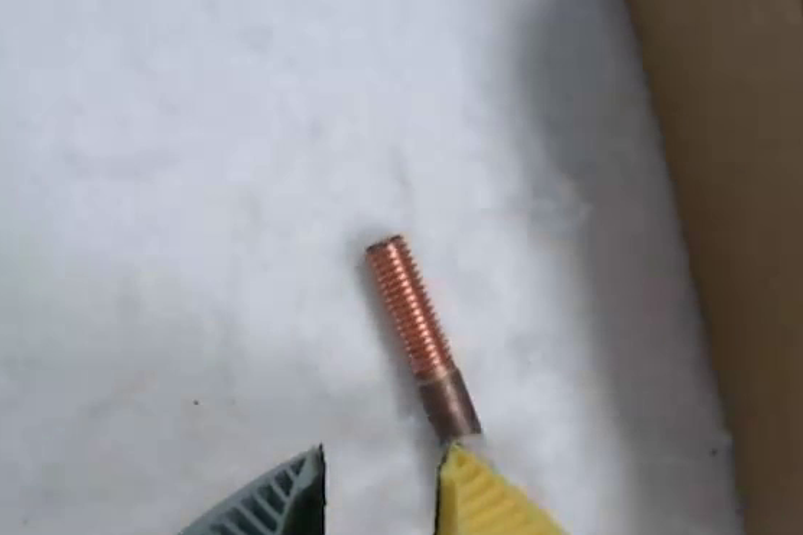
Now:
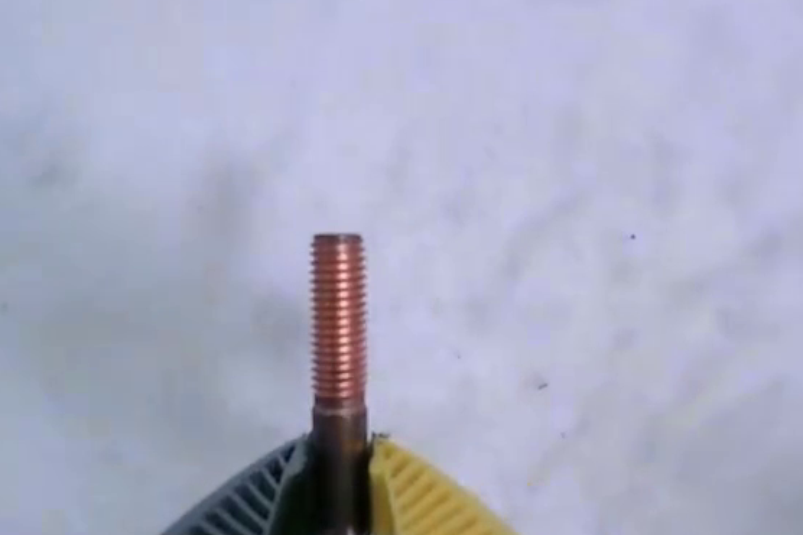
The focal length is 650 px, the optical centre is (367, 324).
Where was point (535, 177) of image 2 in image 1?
[86, 319]
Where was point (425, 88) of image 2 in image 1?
out of view
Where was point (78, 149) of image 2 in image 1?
out of view
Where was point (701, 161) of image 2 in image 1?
[254, 308]
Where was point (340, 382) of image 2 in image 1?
moved
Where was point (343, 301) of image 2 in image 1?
moved
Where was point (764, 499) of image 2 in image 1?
out of view
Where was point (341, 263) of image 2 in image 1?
moved
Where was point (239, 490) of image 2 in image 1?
on the gripper
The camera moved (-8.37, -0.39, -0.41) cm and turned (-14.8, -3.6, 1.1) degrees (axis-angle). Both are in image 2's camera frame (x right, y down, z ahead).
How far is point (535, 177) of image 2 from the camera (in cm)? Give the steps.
Match in image 1: (86, 319)
Lens distortion: small
Without the rotation = (86, 319) rotated by (14.8, 3.6, -1.1) degrees = (123, 154)
Parallax in x = 123 - 535 = -412 px
Pixels from centre = 123 - 367 = -244 px
Depth = (focal length * move right - pixels from centre * move ahead) / parallax = (650 * (-8.37) - (-244) * (-0.41)) / (-412) = (-5440.5 - 100.04) / (-412) = -5540.54 / (-412) = 13.4 cm
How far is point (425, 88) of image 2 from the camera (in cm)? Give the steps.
Match in image 1: out of view, so can't triangulate
Depth ~ 12.8 cm
